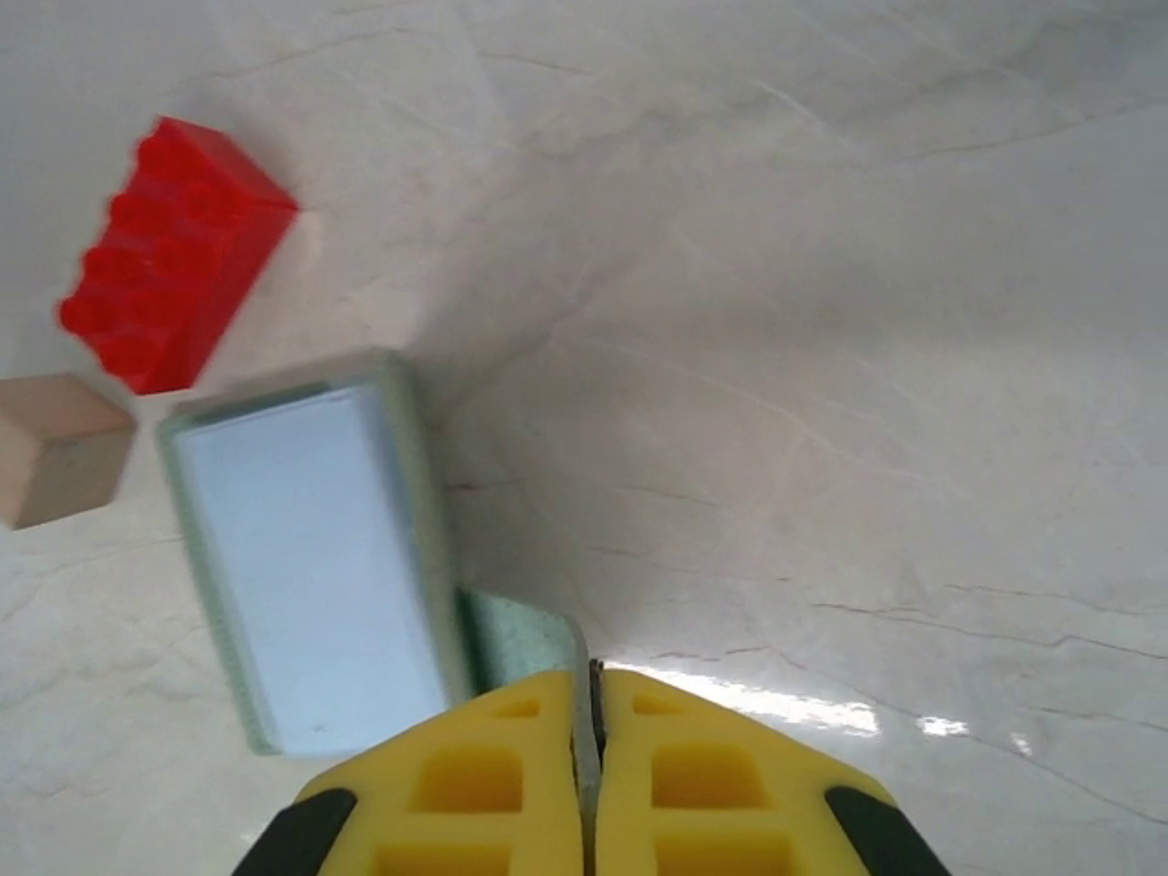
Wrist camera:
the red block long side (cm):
7
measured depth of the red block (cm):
17
